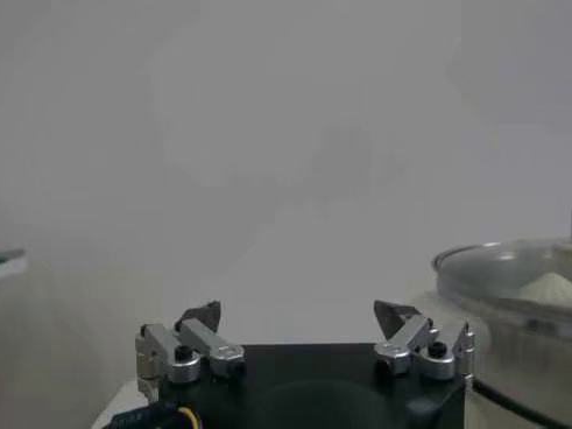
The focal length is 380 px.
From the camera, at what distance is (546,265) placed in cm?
41.3

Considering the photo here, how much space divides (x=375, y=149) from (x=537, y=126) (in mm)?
261

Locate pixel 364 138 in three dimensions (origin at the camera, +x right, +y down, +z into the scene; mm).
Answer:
(124, -121, 615)

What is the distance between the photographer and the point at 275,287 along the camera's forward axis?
0.63 meters

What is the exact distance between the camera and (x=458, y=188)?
621 millimetres

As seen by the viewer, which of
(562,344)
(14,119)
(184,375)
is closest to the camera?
(184,375)

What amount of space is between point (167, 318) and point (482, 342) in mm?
508

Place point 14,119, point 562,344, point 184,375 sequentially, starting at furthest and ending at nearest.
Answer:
point 14,119
point 562,344
point 184,375

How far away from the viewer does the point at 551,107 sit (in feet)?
2.01

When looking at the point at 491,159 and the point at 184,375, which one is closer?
the point at 184,375

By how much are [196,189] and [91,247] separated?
0.20m

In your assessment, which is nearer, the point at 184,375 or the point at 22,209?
the point at 184,375

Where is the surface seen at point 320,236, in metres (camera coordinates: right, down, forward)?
(0.056, 0.035, 0.624)

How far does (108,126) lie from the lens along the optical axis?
2.004ft

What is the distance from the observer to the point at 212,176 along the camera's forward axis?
617 mm

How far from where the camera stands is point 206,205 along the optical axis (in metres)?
0.62

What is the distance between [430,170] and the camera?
619mm

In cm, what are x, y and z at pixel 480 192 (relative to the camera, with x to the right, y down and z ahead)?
(31.4, -3.5, 62.1)

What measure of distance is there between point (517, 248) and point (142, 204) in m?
0.53

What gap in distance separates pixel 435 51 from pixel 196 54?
0.38 metres

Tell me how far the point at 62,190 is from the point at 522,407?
657 millimetres

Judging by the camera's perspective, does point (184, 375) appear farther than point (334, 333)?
No

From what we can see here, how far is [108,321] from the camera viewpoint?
2.061 ft
